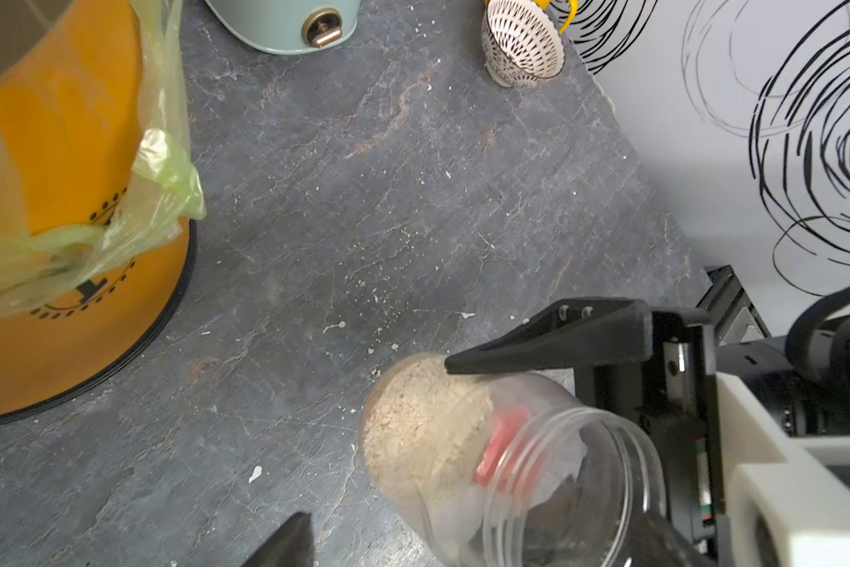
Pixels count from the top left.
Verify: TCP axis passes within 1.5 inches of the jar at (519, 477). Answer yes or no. yes
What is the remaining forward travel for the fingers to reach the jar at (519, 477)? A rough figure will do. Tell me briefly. Around 1 inch forward.
